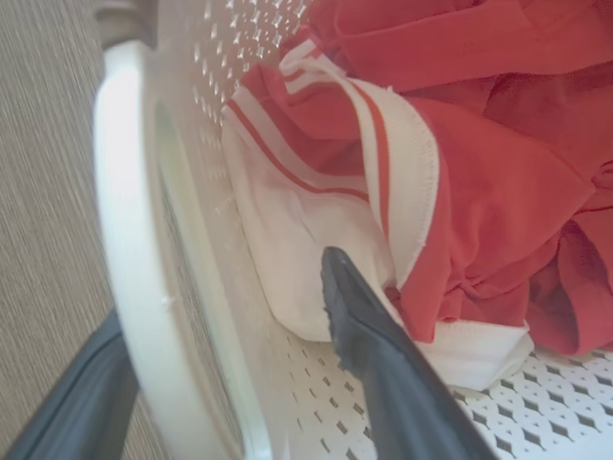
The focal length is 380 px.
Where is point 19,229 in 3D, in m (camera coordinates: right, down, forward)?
(-0.180, 0.000, 0.213)

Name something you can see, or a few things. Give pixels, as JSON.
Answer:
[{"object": "clothes", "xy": [459, 140]}]

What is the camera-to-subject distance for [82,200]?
217 mm

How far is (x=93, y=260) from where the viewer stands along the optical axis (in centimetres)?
22.4

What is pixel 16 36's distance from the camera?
0.195 metres

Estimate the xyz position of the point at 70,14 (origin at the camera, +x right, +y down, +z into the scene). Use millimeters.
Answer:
(-141, -129, 199)

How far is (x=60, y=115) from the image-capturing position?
20.7cm

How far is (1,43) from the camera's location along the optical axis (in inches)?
7.65

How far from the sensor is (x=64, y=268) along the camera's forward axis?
0.727 feet

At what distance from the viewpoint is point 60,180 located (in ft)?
0.698

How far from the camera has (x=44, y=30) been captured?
7.78 inches
